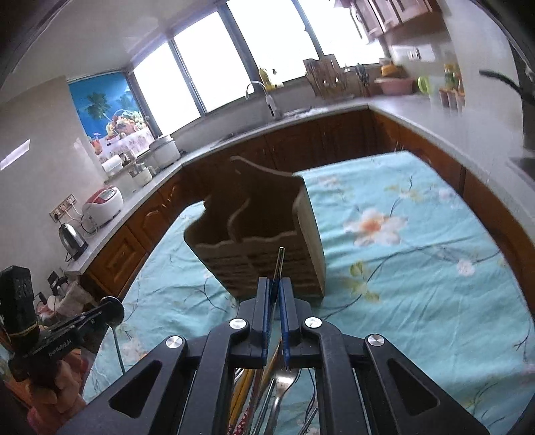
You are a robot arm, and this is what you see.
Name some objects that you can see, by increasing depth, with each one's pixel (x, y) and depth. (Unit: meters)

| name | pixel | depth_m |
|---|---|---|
| metal fork | [284, 378] | 0.187 |
| white rice cooker | [106, 202] | 0.994 |
| pink plastic basin | [392, 86] | 1.048 |
| chrome faucet | [276, 114] | 1.526 |
| white rice cooker | [165, 152] | 1.714 |

